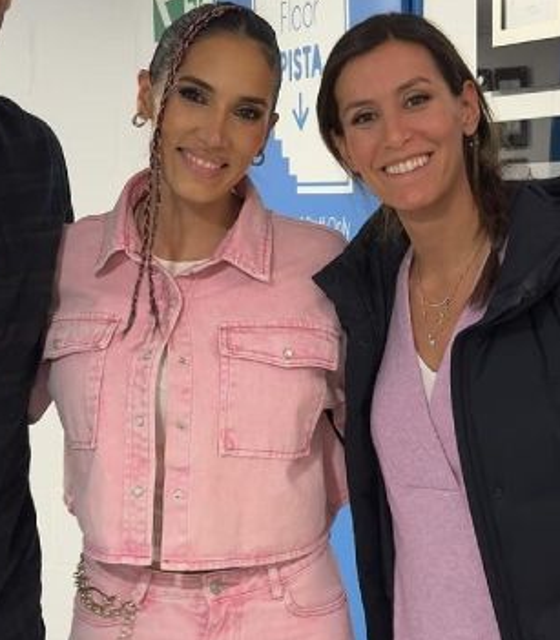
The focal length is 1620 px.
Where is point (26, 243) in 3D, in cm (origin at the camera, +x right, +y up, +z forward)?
(-32, 10, 202)

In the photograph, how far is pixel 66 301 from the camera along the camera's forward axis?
2081 millimetres

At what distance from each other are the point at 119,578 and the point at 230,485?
18cm

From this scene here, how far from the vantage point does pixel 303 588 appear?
6.58 feet

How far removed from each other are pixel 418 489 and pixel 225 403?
10.4 inches

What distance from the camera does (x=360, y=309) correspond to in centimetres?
201

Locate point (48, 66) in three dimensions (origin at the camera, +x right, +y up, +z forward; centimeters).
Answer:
(-62, 68, 439)

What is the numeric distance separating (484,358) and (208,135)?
1.52 ft

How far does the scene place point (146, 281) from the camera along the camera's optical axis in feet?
6.74

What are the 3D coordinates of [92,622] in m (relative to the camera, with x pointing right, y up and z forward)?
(-0.24, -0.38, 2.01)

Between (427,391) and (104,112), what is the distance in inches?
105

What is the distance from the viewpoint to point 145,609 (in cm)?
197

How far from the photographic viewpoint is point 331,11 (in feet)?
10.2

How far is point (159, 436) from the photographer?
2.01m

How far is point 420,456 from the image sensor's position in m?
1.93

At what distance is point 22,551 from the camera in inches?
80.1

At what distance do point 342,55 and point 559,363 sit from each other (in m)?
0.50

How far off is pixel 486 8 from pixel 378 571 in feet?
3.20
